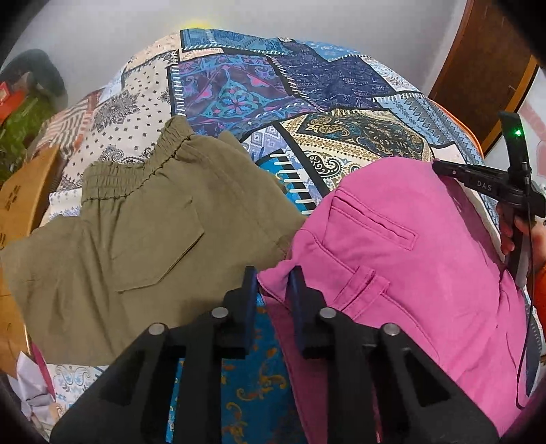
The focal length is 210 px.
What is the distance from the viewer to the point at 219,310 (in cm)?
7.6

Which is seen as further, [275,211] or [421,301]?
[275,211]

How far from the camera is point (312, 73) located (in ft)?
1.080

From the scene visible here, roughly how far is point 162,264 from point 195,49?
39.5cm

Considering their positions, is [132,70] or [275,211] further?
[132,70]

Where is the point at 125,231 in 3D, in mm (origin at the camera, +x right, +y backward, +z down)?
(-152, -175, 11)

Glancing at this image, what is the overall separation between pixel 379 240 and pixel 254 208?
0.258 ft

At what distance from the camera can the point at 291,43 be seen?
1.305 ft

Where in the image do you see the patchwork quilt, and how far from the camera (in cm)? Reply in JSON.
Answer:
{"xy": [273, 85], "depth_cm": 30.4}

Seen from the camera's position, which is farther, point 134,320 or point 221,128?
point 221,128

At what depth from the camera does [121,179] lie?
0.196m

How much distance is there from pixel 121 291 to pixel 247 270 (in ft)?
0.474

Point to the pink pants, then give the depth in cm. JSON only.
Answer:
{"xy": [402, 259], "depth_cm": 9.9}

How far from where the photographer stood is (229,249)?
0.445 ft

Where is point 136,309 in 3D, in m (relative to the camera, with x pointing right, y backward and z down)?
(-0.120, -0.143, 0.078)

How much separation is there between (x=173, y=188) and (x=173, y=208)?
2.2 centimetres

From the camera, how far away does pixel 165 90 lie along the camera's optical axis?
0.905ft

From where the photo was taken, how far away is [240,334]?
67 mm

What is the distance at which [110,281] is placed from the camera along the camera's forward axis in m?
0.156
